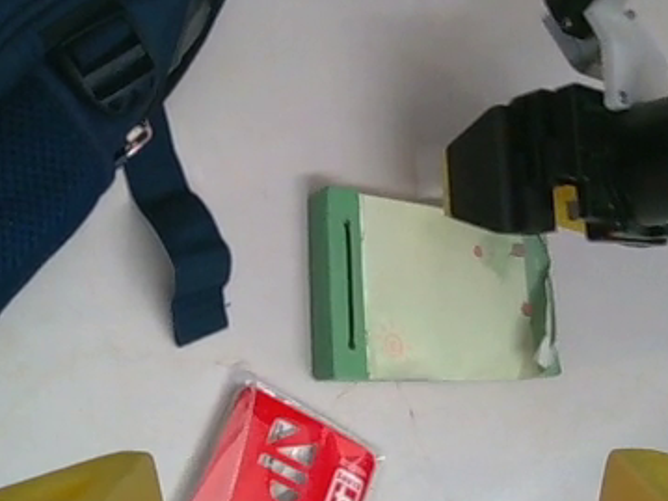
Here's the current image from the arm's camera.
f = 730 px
**please estimate depth for the point at (x=503, y=263)
A: 0.189 metres
B: 0.406 metres**
B

**So how far away from us is the point at (x=242, y=365) in this picture?
A: 0.210 metres
B: 0.327 metres**
B

**From the camera's point of view, which is nearer: the point at (x=492, y=405) or the point at (x=633, y=254)?
A: the point at (x=633, y=254)
B: the point at (x=492, y=405)**
B

**Camera-to-point at (x=600, y=49) range?
A: 0.343 metres
B: 0.207 metres**
A

**Give the depth of the point at (x=627, y=92) relative to the camera.
A: 0.091 metres
B: 0.214 metres
C: 0.330 metres
D: 0.139 metres**
C

**camera to the point at (x=233, y=388) distance pls
A: 0.321 metres
B: 0.909 metres
C: 0.454 metres
D: 0.642 metres**
A

